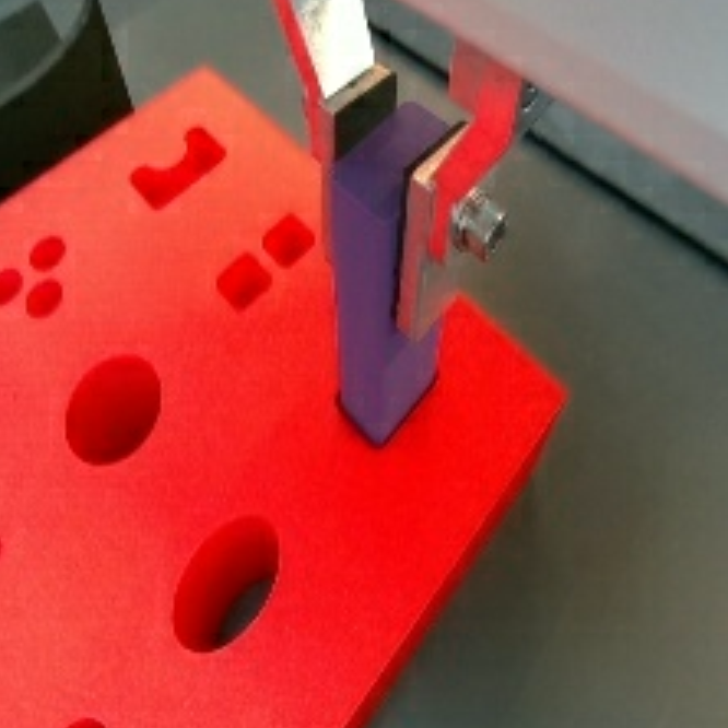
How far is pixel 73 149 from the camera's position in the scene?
0.937ft

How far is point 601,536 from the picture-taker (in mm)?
219

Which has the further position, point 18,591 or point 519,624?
point 519,624

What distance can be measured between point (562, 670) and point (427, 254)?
14.4 cm

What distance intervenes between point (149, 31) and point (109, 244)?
22.2 centimetres

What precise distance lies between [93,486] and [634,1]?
17.9cm

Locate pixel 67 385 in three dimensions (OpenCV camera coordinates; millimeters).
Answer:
(-112, 6, 190)

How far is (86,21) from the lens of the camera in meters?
0.265

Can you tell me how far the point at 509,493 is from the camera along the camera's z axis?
19.4cm

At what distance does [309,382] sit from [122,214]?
11.1 cm

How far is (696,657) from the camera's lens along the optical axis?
7.82 inches

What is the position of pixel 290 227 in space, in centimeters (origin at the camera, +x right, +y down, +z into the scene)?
(-3.3, -4.6, 23.2)

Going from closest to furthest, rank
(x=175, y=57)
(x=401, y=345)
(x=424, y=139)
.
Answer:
(x=424, y=139) < (x=401, y=345) < (x=175, y=57)

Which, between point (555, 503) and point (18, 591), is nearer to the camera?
point (18, 591)

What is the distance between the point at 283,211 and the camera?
23.1cm

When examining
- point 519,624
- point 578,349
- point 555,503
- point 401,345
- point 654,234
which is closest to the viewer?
point 401,345

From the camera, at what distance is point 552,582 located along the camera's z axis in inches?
8.29

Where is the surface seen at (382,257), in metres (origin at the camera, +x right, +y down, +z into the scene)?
(0.005, -0.020, 0.132)

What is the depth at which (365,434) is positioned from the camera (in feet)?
0.596

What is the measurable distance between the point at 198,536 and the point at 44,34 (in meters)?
0.304

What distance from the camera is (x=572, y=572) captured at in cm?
21.2

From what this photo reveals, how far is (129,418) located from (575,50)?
198mm

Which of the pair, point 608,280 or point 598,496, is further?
point 608,280
